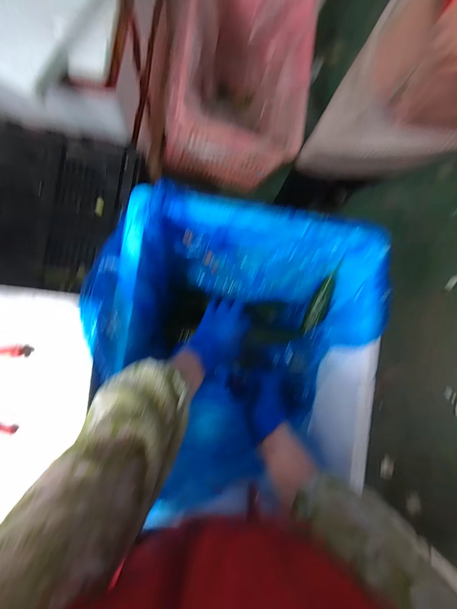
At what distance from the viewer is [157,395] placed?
1.056 feet

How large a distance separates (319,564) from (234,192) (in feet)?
4.097

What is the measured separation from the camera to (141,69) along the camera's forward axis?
0.807 m

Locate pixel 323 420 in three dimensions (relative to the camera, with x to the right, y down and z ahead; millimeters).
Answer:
(168, 206, 496)

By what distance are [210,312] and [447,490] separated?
151.8cm

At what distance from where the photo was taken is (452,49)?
1.335 ft

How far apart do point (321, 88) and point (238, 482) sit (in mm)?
1580

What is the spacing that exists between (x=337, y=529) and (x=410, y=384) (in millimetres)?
1241

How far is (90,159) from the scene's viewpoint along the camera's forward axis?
64.8 centimetres

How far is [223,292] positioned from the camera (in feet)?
1.673

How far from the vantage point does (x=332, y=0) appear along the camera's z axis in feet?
3.607

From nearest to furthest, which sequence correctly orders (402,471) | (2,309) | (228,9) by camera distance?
(2,309) → (228,9) → (402,471)

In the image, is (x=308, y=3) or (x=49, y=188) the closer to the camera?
(x=49, y=188)

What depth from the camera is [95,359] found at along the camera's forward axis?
33.7cm

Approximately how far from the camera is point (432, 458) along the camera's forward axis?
4.160 ft

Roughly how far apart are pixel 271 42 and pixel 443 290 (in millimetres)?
1301

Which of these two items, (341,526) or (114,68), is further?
(114,68)

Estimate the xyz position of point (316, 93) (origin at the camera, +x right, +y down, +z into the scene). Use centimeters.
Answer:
(40.4, -97.0, 130.9)

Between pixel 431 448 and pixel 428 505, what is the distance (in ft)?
0.785

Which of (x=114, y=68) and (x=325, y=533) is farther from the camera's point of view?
(x=114, y=68)

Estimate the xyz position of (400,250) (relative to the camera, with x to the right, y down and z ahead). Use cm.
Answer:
(81.0, -25.2, 133.0)

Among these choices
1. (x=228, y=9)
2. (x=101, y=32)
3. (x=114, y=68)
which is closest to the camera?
(x=101, y=32)

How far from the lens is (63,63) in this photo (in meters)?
0.578
